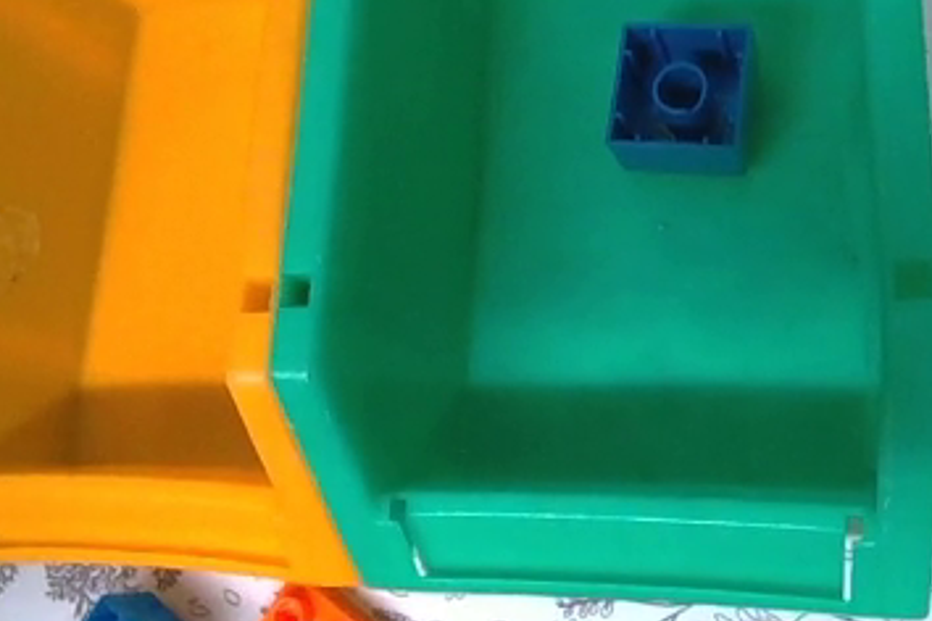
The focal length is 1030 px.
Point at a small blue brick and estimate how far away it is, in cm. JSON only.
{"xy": [683, 74], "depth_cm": 24.5}
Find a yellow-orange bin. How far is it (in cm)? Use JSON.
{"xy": [43, 293], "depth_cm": 28.3}
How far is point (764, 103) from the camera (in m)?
0.259
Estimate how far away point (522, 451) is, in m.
0.255
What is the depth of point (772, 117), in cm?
25.8
